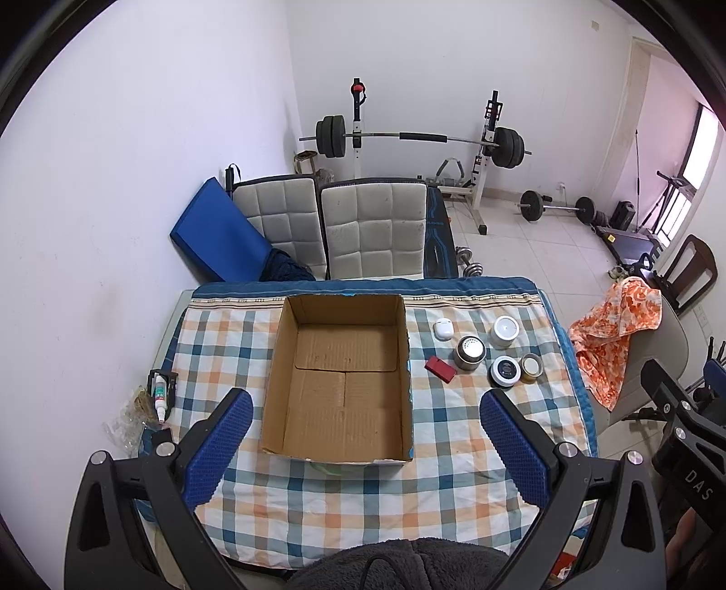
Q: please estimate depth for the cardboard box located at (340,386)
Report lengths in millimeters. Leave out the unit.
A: 595
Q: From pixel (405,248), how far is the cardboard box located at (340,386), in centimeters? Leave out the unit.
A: 70.4
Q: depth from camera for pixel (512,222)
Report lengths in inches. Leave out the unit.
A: 85.8
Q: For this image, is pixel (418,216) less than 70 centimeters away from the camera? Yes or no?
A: No
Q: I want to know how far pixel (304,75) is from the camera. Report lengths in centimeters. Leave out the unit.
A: 158.3
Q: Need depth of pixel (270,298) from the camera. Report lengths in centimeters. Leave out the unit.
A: 74.3
